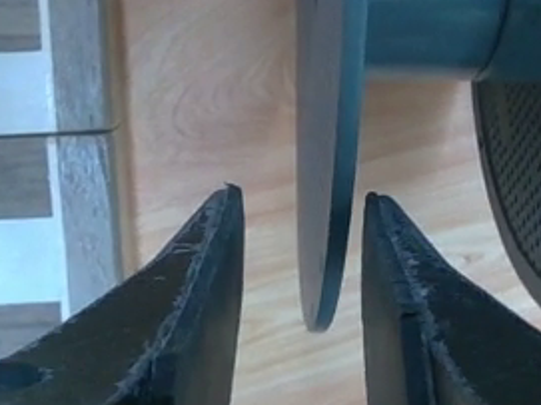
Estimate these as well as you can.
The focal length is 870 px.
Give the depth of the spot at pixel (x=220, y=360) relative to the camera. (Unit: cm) 11.1 centimetres.
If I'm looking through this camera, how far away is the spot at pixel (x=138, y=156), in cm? 31.9 centimetres.
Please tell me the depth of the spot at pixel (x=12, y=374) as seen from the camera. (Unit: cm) 7.6 centimetres.
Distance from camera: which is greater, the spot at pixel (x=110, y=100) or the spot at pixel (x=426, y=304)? The spot at pixel (x=110, y=100).
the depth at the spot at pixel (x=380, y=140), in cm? 31.9 centimetres.
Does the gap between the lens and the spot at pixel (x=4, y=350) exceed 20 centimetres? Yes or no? Yes.
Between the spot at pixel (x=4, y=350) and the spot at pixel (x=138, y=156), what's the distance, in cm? 8.1 centimetres.
